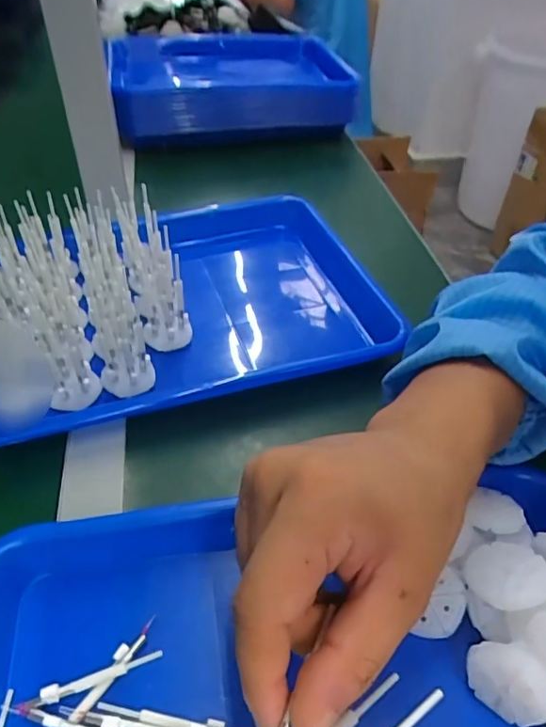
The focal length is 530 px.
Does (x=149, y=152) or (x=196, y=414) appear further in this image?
(x=149, y=152)

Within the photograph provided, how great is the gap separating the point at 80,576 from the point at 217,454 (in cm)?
11.7

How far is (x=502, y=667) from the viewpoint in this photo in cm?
22.9

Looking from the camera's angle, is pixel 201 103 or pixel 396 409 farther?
pixel 201 103

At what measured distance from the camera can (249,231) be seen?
0.549 metres

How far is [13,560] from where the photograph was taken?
26.3cm

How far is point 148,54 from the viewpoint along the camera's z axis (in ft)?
2.609

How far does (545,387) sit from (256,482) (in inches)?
6.88

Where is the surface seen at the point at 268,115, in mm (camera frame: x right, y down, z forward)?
(-6, -320, 709)

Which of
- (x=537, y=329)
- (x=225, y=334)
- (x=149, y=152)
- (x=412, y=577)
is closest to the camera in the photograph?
(x=412, y=577)

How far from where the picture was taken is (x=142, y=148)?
0.725 metres

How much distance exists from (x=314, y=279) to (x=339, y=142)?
38.4 cm

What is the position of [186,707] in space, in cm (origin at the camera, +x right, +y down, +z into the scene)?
(-4.1, 16.2, 23.4)

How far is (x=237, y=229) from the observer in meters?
0.545

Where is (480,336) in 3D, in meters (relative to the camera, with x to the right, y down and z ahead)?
(0.112, -0.014, 0.289)

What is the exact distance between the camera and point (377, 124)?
2143mm

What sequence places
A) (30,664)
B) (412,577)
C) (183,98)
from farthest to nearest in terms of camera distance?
(183,98) → (30,664) → (412,577)

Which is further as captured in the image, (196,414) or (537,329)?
(196,414)

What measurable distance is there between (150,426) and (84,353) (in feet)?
0.289

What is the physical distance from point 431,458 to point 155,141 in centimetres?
64.0

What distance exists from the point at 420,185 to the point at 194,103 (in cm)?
75.0

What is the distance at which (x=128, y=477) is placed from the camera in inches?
13.23

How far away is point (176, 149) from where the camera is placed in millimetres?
752
